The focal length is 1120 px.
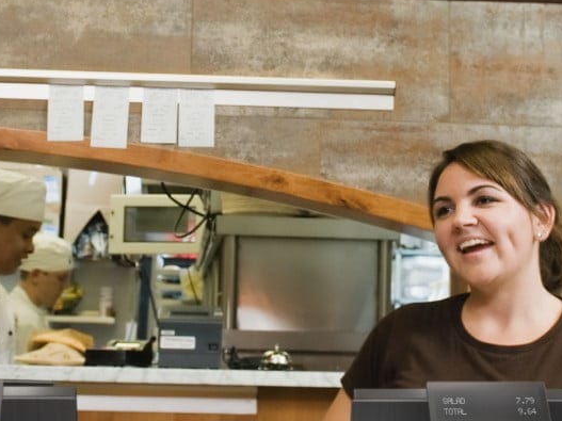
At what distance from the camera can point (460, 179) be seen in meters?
1.92

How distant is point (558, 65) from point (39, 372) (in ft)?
5.16

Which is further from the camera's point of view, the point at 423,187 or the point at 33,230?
the point at 33,230

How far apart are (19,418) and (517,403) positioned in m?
0.54

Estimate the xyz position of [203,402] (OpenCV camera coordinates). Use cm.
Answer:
(-20, 48, 281)

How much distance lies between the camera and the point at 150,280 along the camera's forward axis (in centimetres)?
654

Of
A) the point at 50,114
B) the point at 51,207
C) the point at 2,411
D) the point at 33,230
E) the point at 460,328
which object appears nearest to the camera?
the point at 2,411

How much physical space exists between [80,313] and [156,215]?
198cm

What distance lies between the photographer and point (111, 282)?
6985 millimetres

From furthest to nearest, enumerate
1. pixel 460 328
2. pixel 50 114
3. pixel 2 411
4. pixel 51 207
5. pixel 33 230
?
1. pixel 51 207
2. pixel 33 230
3. pixel 50 114
4. pixel 460 328
5. pixel 2 411

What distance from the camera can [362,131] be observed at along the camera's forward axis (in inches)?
116

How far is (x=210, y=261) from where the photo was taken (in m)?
5.24

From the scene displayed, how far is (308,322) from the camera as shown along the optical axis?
4536 millimetres

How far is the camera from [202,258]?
5584 millimetres

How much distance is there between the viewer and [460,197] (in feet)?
6.24

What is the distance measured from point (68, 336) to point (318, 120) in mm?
1034

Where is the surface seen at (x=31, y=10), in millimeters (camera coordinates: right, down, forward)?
(-656, -526, 2914)

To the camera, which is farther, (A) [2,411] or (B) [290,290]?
(B) [290,290]

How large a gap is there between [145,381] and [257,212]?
1877mm

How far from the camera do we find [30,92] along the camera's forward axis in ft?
9.41

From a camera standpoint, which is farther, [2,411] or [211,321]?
[211,321]

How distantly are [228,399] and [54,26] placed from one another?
3.50 ft

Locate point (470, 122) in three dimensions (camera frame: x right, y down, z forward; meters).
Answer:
(0.50, -0.23, 3.00)
